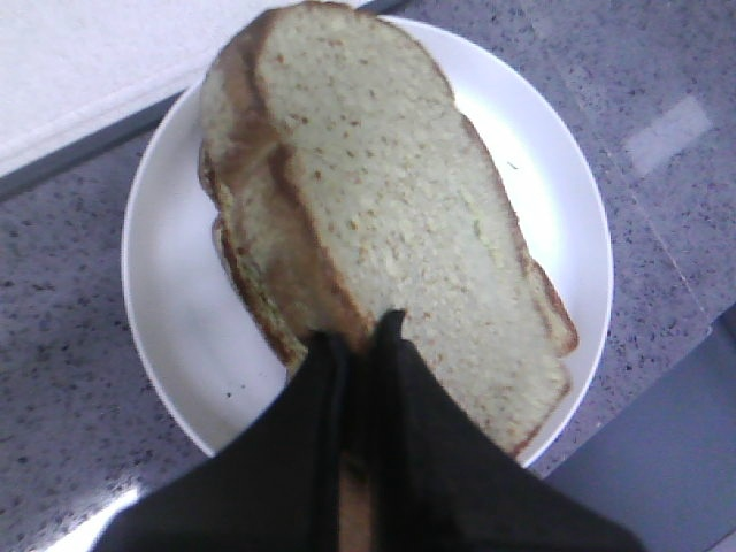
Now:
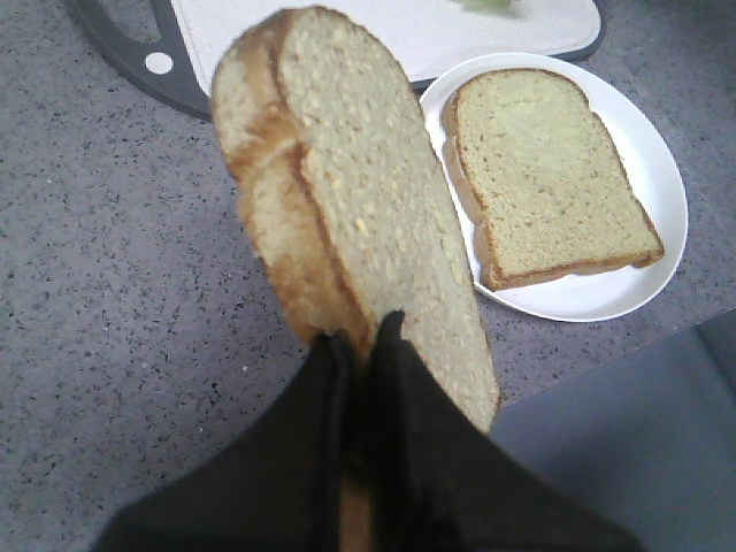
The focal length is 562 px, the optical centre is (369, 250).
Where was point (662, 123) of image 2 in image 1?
[574, 80]
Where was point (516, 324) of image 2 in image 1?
hidden
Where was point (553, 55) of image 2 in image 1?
out of view
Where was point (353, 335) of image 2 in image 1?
moved
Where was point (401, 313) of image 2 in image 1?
moved
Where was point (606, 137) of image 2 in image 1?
[483, 159]
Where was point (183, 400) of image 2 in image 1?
out of view
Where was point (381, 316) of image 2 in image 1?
moved
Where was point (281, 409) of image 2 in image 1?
on the gripper
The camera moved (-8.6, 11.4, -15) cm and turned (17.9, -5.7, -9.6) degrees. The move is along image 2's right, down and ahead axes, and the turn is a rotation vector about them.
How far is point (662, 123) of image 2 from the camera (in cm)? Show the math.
Match in image 1: (574, 80)
Lens distortion: small
Corrected for the turn = (574, 80) rotated by (-17.9, 5.7, 9.6) degrees = (643, 298)
Parallax in y = 298 − 123 = 175 px
Pixels from centre = 298 − 250 = 48 px
Depth = (focal length × move down − pixels from centre × move ahead) / parallax = (562 × 11.4 − 48 × (-15)) / 175 = (6406.8 − (-720)) / 175 = 7126.8 / 175 = 40.7 cm
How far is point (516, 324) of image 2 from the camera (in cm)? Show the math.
Match in image 1: hidden, so can't triangulate
Depth ≈ 32.2 cm
